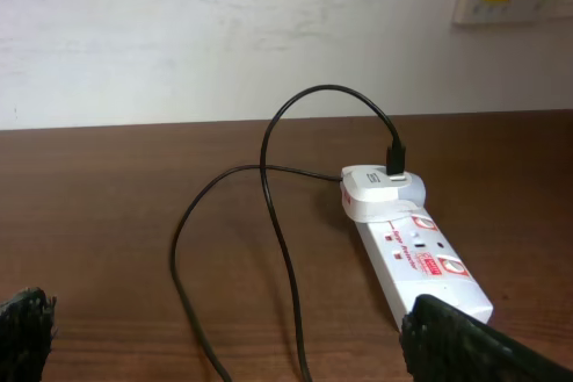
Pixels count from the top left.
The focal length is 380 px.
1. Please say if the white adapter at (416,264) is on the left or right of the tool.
right
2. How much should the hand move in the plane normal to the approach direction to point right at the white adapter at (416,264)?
14 centimeters to the right, 12 centimeters down
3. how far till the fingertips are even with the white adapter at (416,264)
17 centimeters
